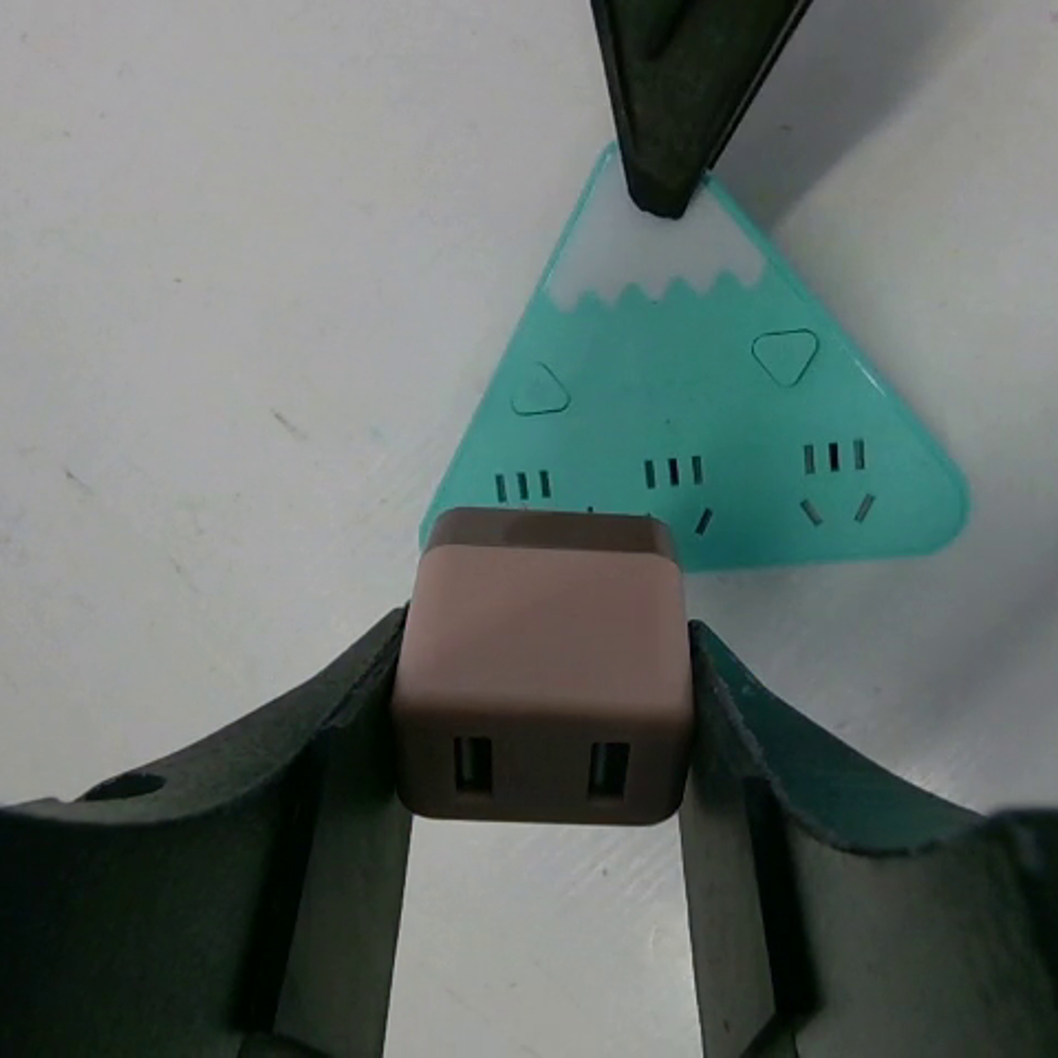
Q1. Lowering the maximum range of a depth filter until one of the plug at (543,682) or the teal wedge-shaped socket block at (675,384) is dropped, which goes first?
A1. the teal wedge-shaped socket block

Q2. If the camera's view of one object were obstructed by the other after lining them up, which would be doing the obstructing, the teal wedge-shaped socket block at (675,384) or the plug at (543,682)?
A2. the plug

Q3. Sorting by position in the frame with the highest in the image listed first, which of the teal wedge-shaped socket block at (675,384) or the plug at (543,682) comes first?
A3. the teal wedge-shaped socket block

